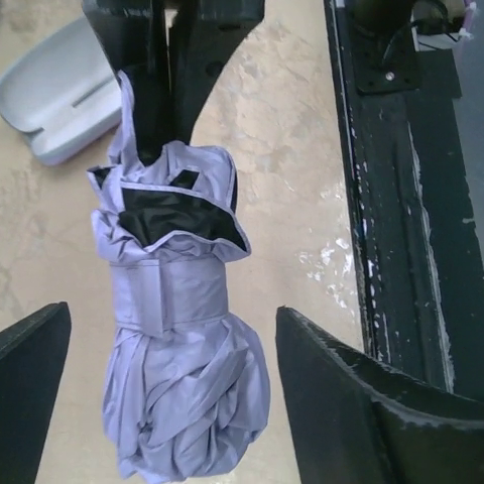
the umbrella side-to-side offset:
Right: 5 mm
